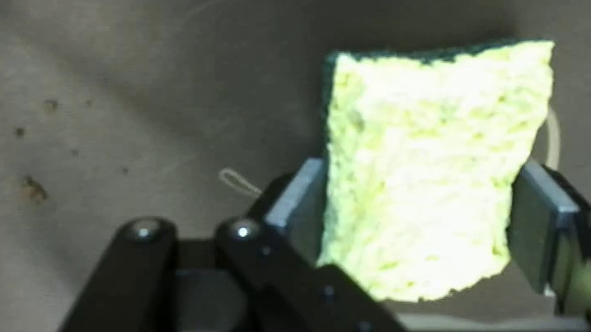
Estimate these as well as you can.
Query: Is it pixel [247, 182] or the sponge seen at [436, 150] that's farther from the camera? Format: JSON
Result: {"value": "pixel [247, 182]"}
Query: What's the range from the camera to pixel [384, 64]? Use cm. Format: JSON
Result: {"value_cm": 13.4}
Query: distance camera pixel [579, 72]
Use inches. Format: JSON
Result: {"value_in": 6.1}
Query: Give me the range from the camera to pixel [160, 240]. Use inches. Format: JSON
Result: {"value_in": 4.6}
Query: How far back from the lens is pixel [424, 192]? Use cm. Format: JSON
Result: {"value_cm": 14.5}
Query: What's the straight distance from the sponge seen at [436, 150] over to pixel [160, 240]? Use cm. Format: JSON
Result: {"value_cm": 6.5}
